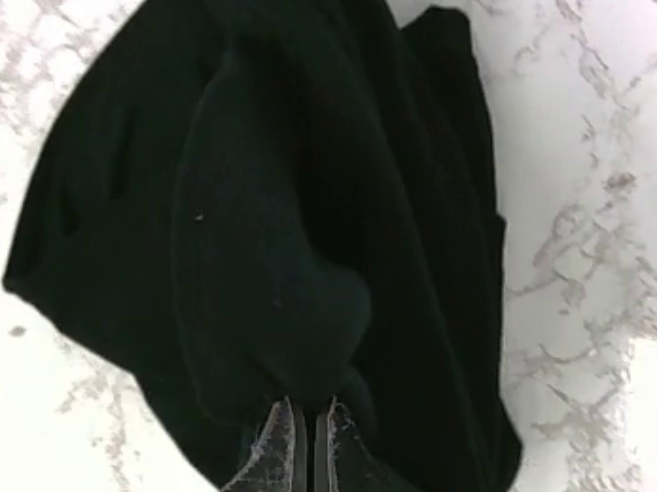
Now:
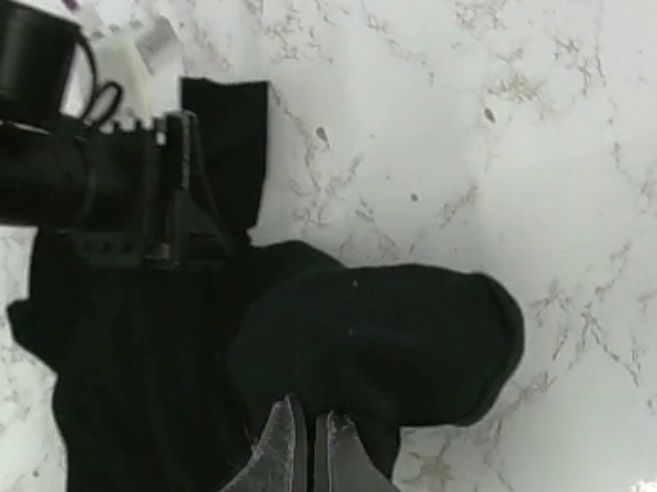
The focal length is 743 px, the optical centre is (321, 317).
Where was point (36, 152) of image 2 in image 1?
out of view
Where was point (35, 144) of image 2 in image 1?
out of view
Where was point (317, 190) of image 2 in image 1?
out of view
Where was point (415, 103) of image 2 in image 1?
out of view
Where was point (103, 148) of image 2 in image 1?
out of view
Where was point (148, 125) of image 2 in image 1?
out of view
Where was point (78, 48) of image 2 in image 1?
out of view
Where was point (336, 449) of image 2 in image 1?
on the gripper
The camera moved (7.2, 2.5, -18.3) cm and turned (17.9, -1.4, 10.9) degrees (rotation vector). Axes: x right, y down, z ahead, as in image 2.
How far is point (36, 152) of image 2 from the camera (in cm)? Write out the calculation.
Match in image 1: out of view, so can't triangulate
Depth by eye ≈ 40.3 cm
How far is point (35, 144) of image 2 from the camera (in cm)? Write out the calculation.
Match in image 1: out of view, so can't triangulate
Depth by eye ≈ 40.3 cm
